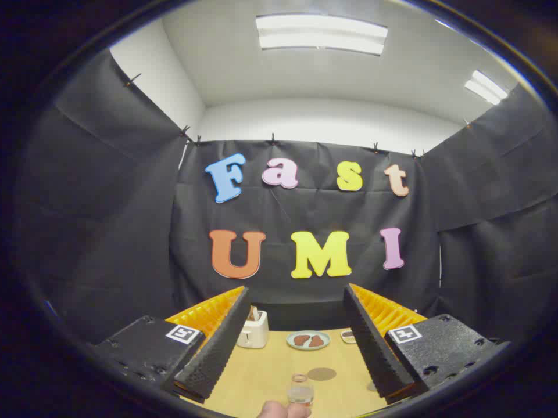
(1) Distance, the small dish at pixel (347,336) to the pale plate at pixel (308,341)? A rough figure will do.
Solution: Estimated: 19 centimeters.
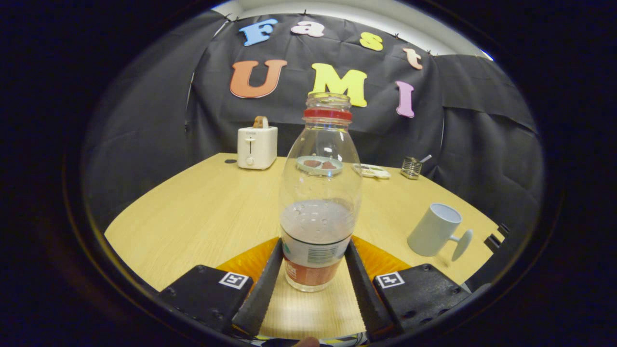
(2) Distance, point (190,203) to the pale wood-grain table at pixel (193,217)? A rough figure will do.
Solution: Estimated: 6 centimeters.
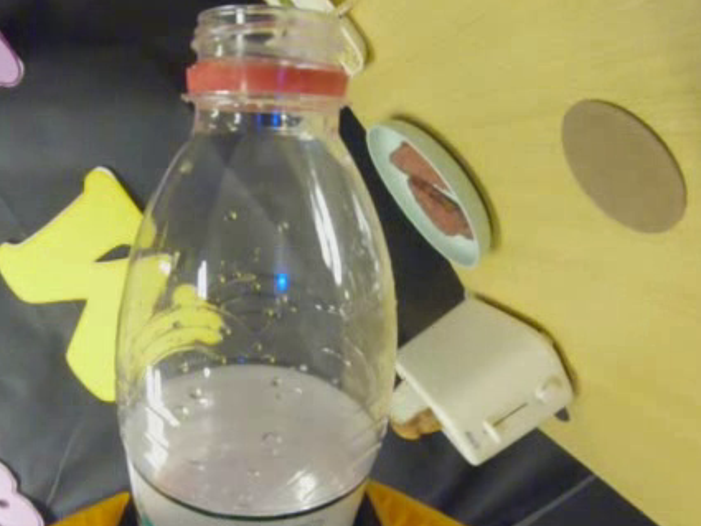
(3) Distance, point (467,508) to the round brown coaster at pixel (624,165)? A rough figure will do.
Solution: Estimated: 84 centimeters.
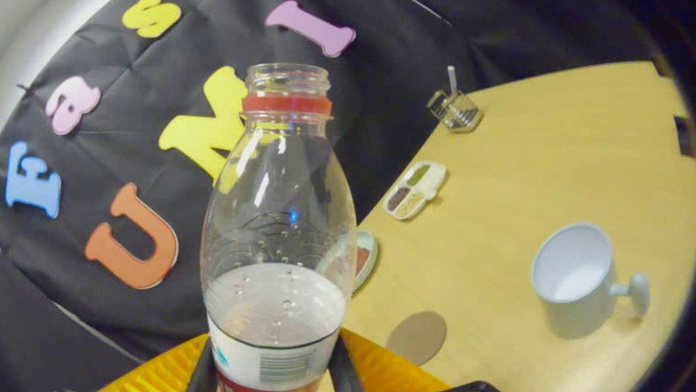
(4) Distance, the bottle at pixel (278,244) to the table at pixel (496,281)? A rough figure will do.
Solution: Estimated: 38 centimeters.
